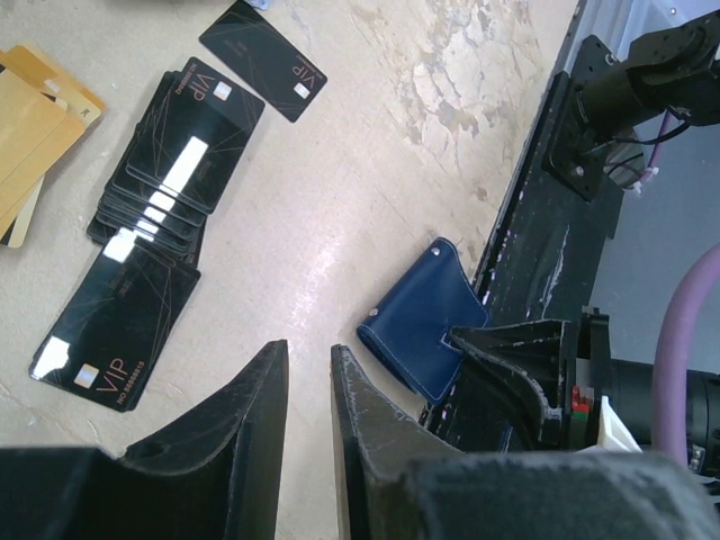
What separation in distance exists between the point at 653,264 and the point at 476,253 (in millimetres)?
248

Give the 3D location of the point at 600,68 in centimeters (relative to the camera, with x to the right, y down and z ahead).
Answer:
(26.8, -22.6, 55.3)

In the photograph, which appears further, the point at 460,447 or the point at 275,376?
the point at 460,447

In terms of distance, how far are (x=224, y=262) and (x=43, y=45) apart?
0.542 feet

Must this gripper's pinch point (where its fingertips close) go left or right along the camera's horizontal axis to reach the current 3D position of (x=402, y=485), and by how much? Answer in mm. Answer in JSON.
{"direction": "right", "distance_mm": 19}

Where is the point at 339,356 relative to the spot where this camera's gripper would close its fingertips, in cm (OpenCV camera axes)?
(1.0, -0.2, -1.7)

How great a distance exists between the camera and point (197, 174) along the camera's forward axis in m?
0.282

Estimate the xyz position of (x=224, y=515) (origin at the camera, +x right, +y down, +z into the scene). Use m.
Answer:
(-0.016, 0.029, 0.055)

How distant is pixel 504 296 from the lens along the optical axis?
1.374ft

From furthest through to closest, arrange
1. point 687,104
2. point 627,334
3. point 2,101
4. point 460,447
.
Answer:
1. point 627,334
2. point 687,104
3. point 460,447
4. point 2,101

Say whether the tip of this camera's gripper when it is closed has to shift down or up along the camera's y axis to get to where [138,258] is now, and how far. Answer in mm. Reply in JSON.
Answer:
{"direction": "up", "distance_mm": 32}

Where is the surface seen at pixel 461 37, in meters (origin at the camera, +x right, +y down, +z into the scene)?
(0.095, -0.219, 0.460)

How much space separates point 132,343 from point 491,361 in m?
0.222

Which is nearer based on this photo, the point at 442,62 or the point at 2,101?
the point at 2,101

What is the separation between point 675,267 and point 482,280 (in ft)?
0.941

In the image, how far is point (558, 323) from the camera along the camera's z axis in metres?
0.331

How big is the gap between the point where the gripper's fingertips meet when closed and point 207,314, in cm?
16.6

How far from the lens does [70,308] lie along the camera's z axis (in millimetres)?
250

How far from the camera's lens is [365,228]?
1.196 feet

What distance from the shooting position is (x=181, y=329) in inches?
11.20

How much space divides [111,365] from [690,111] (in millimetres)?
489

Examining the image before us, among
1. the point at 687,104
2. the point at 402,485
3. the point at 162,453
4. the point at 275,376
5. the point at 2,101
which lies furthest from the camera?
the point at 687,104

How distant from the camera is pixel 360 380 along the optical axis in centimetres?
11.0

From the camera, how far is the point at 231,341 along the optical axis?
29.8cm

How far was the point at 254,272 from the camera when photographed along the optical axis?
1.031ft

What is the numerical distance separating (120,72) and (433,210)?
24.8 centimetres
